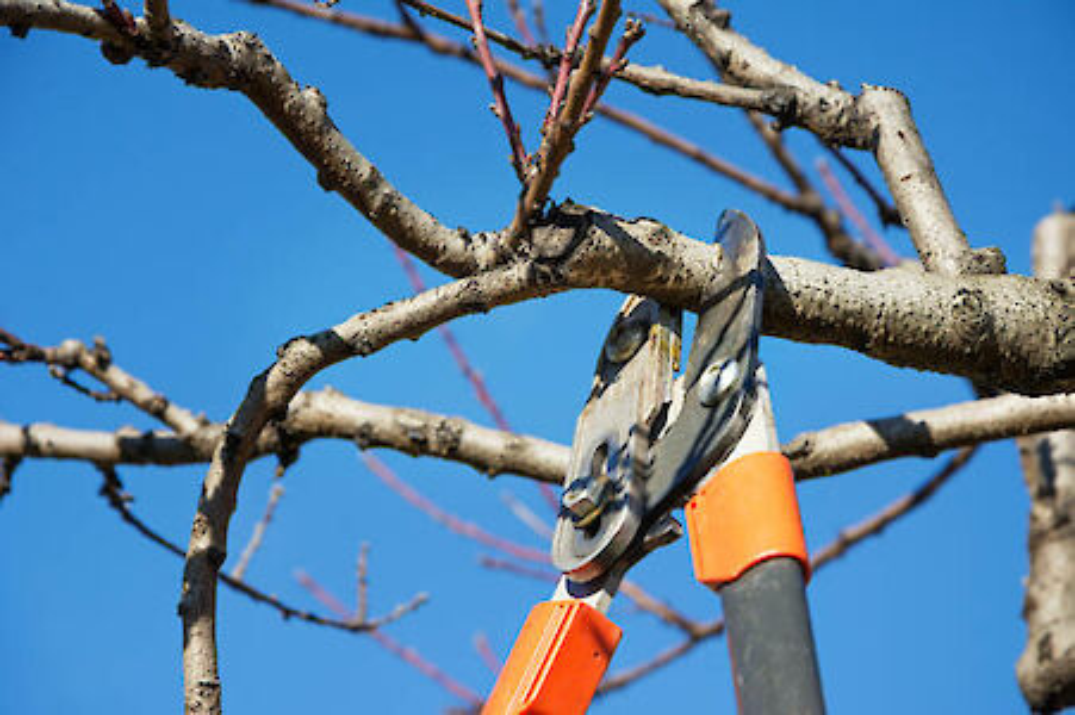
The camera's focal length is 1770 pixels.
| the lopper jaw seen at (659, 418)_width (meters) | 0.06 |
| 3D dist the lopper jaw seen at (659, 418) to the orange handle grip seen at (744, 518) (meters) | 0.09 |
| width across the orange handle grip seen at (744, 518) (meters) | 0.05 |
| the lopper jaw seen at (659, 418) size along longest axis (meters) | 0.17 |
